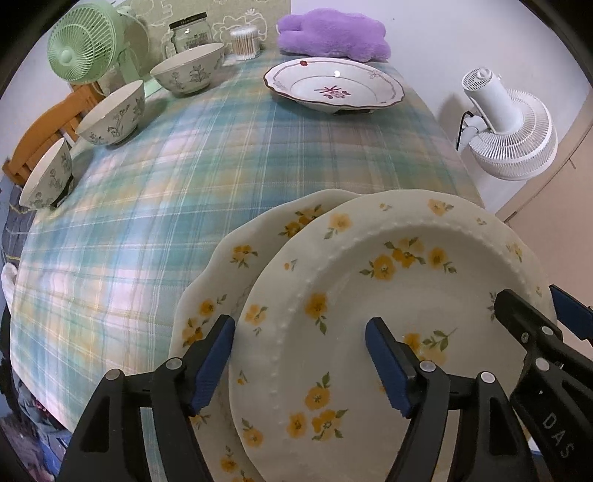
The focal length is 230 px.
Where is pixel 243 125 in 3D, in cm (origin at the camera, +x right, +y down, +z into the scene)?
(-6.3, -15.0, 22.0)

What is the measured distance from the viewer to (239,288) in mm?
124

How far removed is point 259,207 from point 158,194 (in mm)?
108

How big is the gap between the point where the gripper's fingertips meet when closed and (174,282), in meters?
0.097

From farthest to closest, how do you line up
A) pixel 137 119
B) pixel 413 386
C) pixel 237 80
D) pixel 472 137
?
pixel 472 137, pixel 237 80, pixel 137 119, pixel 413 386

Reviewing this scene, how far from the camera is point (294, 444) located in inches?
3.17

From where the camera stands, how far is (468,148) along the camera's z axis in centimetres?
40.9

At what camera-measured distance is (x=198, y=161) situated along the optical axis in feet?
0.655

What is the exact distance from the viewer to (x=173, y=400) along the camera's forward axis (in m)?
0.053

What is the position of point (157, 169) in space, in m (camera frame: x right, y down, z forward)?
(-0.154, -0.097, 0.200)

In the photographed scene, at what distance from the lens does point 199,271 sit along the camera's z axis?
0.156 metres

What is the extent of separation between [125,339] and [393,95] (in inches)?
14.57

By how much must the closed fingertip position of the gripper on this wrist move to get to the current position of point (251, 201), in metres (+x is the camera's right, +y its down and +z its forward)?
(-0.038, -0.081, 0.047)

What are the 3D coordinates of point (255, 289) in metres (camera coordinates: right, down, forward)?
(-0.021, 0.014, 0.106)

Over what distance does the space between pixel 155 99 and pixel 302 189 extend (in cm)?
36.9

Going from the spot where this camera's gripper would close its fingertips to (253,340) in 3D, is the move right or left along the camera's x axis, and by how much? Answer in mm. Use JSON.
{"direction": "left", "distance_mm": 20}

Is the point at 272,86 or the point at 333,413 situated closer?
the point at 333,413

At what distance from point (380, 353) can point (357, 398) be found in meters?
0.041

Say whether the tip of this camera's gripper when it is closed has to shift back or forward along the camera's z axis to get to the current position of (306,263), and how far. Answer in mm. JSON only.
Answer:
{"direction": "back", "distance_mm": 22}

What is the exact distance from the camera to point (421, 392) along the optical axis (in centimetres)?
6.1

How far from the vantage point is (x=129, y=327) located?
0.454 feet

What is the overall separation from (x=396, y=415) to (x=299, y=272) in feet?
0.348

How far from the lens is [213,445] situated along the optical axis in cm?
9.1

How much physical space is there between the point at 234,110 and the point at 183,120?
73 mm

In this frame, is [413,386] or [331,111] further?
[331,111]

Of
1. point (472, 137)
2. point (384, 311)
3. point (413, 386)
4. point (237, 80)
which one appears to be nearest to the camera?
point (413, 386)

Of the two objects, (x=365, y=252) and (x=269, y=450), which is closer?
(x=269, y=450)
